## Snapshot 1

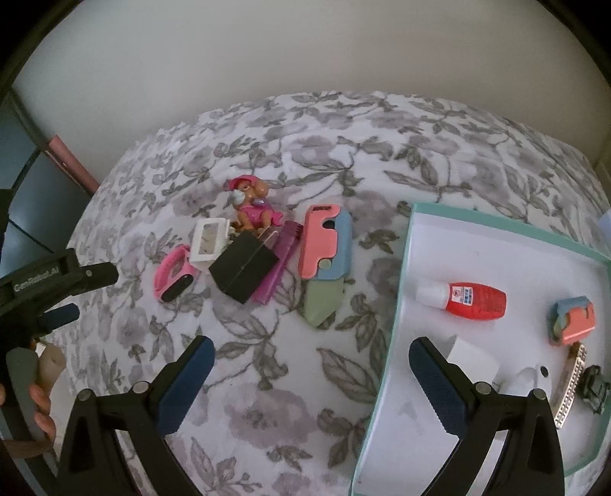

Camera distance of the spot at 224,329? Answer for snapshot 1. 19.9 cm.
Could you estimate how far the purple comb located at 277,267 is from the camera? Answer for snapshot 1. 20.2 cm.
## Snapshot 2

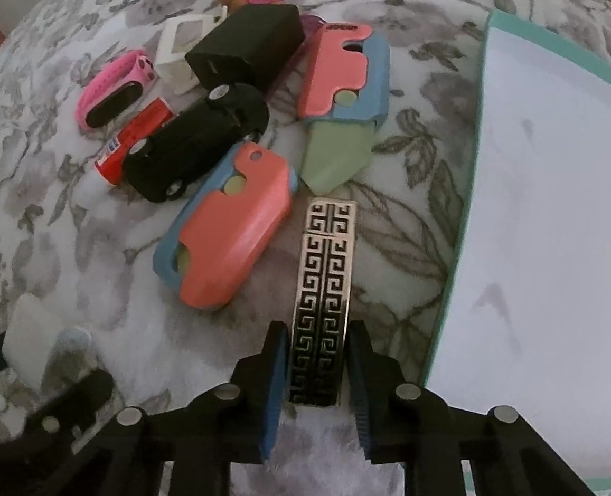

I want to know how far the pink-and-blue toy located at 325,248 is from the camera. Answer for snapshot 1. 18.7 cm.
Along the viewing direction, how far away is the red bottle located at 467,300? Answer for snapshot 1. 14.0 cm.
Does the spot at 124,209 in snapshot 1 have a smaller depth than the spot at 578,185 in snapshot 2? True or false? False.
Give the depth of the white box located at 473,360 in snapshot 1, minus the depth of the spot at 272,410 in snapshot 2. 3.7 cm.
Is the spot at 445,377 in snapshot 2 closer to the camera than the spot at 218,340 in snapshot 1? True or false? True.
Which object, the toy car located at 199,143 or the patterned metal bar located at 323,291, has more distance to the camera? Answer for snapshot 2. The toy car.
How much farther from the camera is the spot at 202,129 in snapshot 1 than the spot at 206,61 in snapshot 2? 26.0 cm.
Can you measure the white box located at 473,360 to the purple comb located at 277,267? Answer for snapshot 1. 17.1 cm.
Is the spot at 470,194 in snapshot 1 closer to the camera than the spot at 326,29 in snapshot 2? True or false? False.
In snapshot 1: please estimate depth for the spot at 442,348 14.8 cm.
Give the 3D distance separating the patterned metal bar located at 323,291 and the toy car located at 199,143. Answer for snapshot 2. 8.7 cm.
